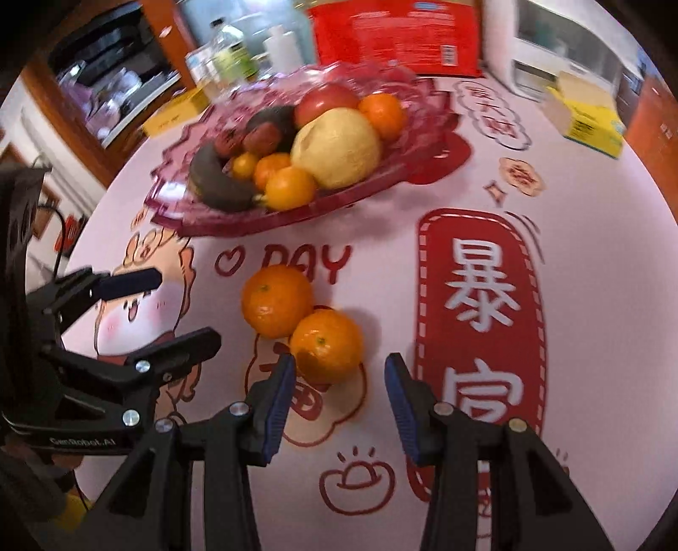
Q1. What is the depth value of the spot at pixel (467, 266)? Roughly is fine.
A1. 166 millimetres, roughly.

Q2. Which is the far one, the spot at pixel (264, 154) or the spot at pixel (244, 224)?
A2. My answer is the spot at pixel (264, 154).

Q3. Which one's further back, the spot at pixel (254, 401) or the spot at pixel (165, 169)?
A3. It would be the spot at pixel (165, 169).

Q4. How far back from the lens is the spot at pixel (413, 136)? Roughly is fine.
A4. It's 173 millimetres away.

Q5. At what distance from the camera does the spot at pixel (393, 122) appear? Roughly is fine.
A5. I'd say 170 millimetres.

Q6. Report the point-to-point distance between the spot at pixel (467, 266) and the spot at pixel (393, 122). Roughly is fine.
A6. Around 125 millimetres.

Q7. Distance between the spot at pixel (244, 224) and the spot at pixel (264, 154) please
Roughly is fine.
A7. The distance is about 111 millimetres.

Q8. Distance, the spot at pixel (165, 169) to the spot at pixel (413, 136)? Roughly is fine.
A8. 225 millimetres or so.

